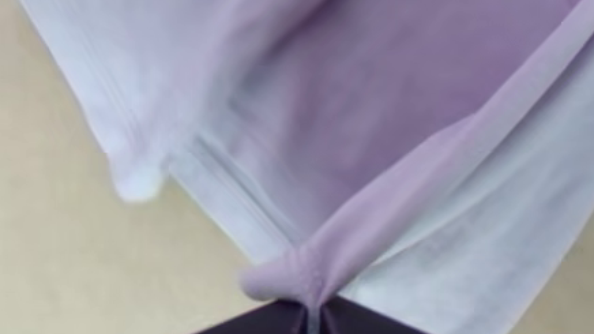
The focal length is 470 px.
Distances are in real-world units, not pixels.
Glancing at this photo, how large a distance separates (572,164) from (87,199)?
8.89 inches

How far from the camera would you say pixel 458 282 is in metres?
0.195

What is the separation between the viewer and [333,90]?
198 mm

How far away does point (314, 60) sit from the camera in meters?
0.198

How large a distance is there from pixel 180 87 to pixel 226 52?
0.024 m

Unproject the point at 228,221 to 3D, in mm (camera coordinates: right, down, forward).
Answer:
(-28, 22, 192)

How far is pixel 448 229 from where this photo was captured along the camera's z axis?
0.192 m

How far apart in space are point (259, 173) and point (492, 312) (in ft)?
0.406

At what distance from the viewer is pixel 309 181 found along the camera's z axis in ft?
0.642

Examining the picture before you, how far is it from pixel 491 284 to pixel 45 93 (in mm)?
218

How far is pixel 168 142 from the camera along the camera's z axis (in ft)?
0.627

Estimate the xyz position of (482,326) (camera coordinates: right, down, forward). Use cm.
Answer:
(8.5, 7.4, 19.7)

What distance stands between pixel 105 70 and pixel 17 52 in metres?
0.049

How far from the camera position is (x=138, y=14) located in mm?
192

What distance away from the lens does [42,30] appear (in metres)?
0.188

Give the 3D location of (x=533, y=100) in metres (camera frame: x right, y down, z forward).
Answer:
(0.110, -0.032, 0.199)

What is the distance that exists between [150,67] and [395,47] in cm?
10.7

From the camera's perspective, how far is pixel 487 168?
19.4 centimetres
